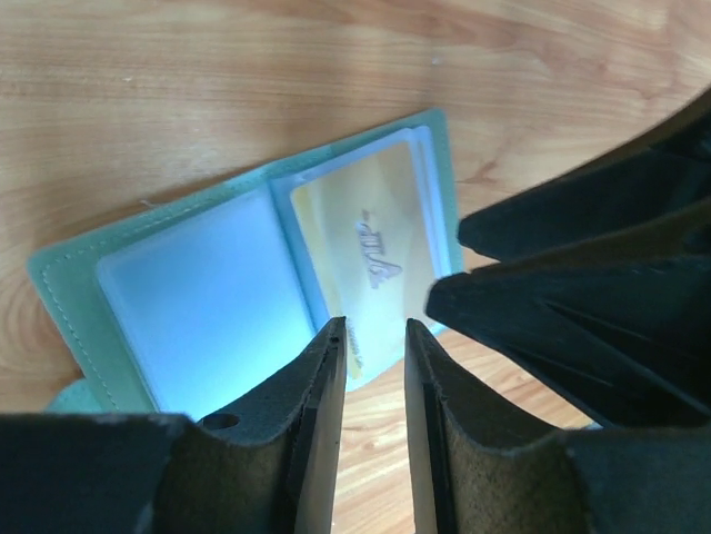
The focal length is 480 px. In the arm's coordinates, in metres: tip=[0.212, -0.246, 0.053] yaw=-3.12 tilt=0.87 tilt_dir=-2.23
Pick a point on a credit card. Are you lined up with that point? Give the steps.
Credit card: at (371, 250)
Where the gripper would land if lowered straight down: (312, 297)
Offset right in the image ≈ 0.026 m
Offset up in the image ≈ 0.015 m
Image right, in the arm's axes = (cos(yaw), sin(yaw)) = (cos(-3.12), sin(-3.12)) = (-1.000, -0.022)
Image up, in the arm's axes = (-sin(yaw), cos(yaw)) = (0.022, -1.000)
Move = offset right * image right + offset up * image up = 0.026 * (-1.000, -0.022) + 0.015 * (0.022, -1.000) = (-0.026, -0.016) m
Target = tip + move = (0.212, -0.246) + (-0.026, -0.016) = (0.186, -0.262) m
Length of the move = sqrt((-0.026)^2 + (-0.016)^2) = 0.031 m
Lined up (within 0.02 m)? 0.031 >= 0.02, so no
